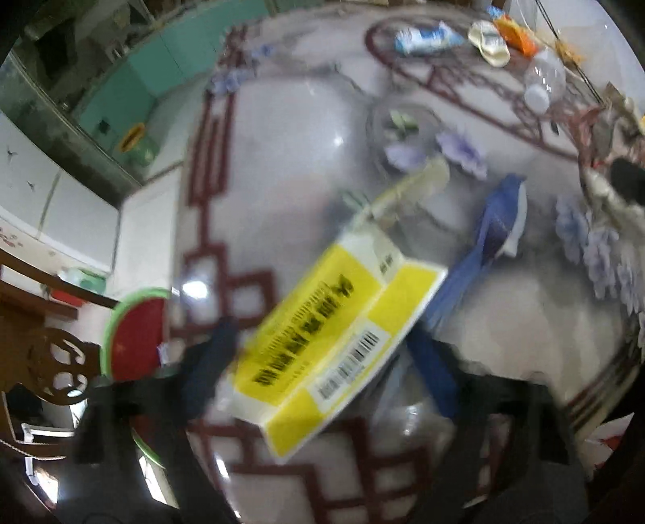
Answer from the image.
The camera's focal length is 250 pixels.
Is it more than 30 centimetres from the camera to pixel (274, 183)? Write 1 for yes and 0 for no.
0
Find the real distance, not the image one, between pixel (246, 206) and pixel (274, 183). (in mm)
roughly 27 millimetres
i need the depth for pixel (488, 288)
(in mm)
roughly 128 millimetres
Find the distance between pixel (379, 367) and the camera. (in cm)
roughly 9.2 centimetres
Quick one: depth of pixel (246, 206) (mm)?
roughly 178 millimetres
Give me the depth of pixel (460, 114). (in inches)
roughly 7.1 inches
